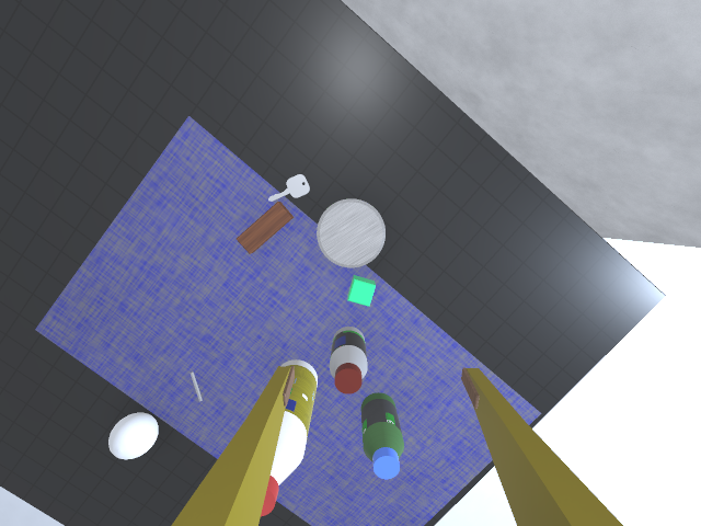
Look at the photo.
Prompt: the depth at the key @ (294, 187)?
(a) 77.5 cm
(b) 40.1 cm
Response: (b)

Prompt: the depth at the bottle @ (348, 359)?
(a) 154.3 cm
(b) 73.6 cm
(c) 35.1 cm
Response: (c)

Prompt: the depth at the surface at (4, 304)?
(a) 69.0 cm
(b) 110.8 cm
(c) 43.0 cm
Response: (c)

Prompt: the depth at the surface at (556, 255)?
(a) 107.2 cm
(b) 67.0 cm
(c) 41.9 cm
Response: (c)

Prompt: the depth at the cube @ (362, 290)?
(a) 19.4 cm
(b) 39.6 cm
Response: (b)

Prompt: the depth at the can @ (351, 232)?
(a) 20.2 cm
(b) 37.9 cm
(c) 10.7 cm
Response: (b)

